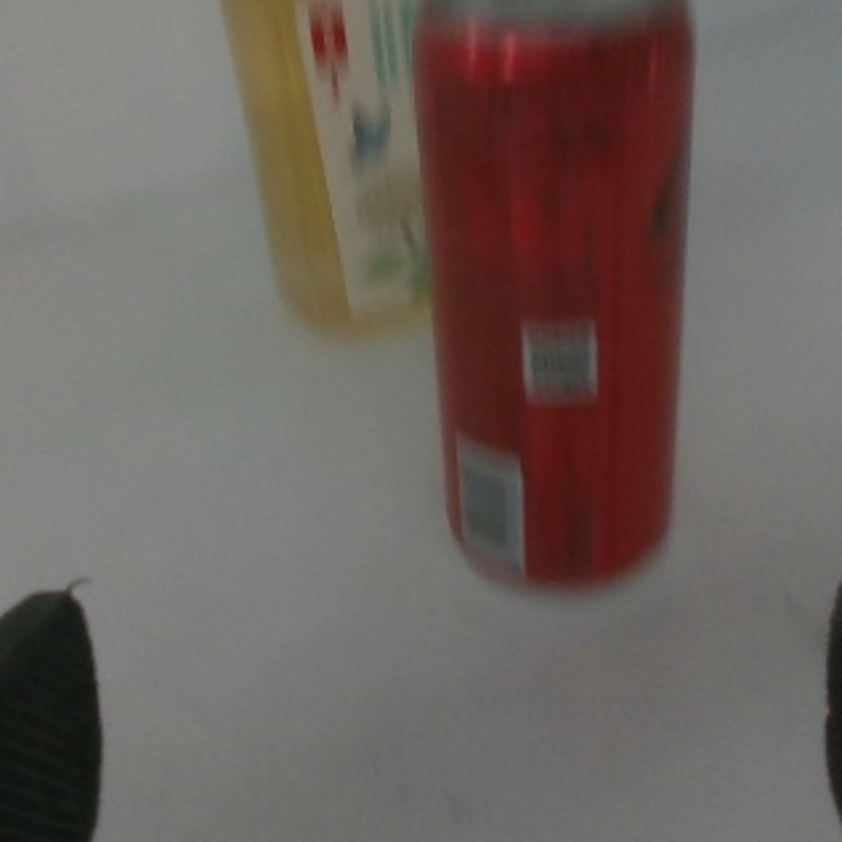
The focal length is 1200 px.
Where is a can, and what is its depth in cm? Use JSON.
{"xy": [585, 205], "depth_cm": 22.4}
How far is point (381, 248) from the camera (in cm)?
39.3
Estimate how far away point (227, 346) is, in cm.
43.4
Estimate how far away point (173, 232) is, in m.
0.529
